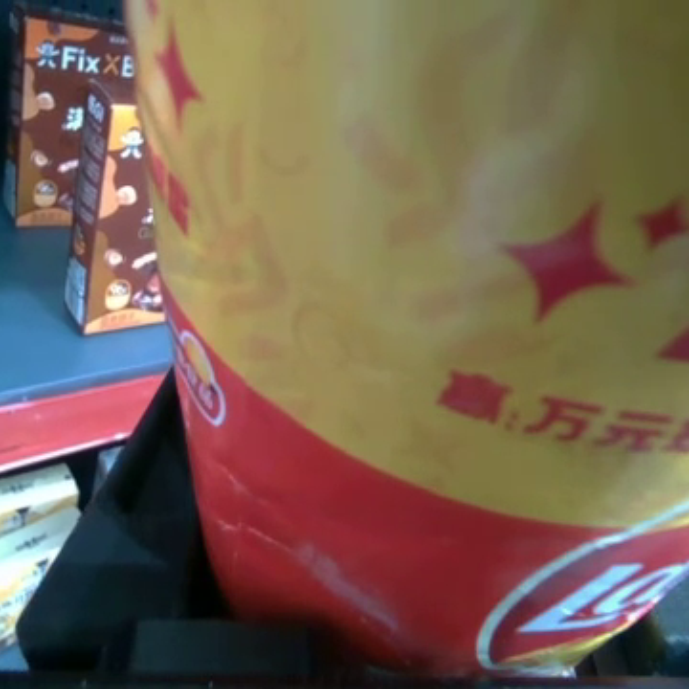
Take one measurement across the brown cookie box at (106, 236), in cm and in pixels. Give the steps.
True size ≈ 18.0 cm
Edge pixels: (91, 87), (116, 327)
Apparent size = √((116 − 91)² + (327 − 87)²) = 241 px
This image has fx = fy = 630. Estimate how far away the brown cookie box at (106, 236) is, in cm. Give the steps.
Depth = focal length × true size / apparent size = 630 × 18.0 / 241 = 47.1 cm
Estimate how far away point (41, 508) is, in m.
0.691
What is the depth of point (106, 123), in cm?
40.3
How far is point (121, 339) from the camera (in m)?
0.496
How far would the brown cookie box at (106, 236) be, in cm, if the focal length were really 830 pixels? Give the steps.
Depth = focal length × true size / apparent size = 830 × 18.0 / 241 = 62.0 cm
